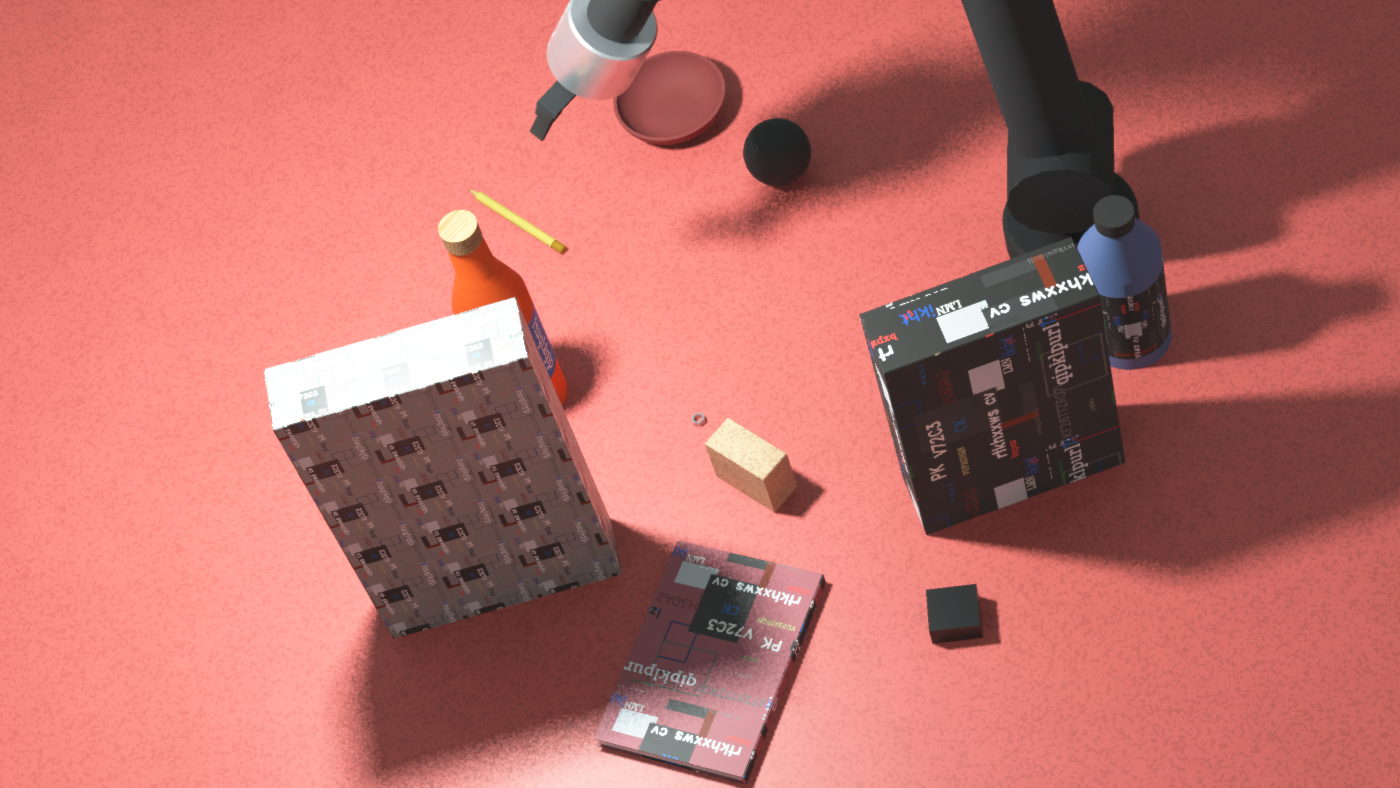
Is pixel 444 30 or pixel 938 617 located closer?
pixel 938 617

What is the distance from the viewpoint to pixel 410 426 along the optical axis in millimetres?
2131

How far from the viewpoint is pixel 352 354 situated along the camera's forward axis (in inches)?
83.66

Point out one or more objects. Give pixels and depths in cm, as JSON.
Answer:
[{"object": "bottle", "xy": [1128, 283], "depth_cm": 225.9}]

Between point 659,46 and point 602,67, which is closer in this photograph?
point 602,67

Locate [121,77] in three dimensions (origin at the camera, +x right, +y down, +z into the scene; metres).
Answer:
(-0.525, -0.287, 2.739)

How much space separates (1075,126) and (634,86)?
465 millimetres

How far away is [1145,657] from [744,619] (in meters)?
0.302

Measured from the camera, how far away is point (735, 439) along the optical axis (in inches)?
91.73

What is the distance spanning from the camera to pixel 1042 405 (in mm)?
2213

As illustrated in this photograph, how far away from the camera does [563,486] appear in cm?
222.9

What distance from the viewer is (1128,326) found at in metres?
2.304

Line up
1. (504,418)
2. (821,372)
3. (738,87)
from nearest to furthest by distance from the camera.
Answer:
(504,418)
(821,372)
(738,87)

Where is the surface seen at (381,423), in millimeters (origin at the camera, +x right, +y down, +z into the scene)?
(-224, 21, 2122)

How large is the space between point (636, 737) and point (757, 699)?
9.4 cm

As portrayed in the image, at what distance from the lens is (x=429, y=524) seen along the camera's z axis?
2.234 meters

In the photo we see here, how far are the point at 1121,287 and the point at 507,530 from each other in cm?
49.5

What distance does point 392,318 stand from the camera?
252.5 centimetres
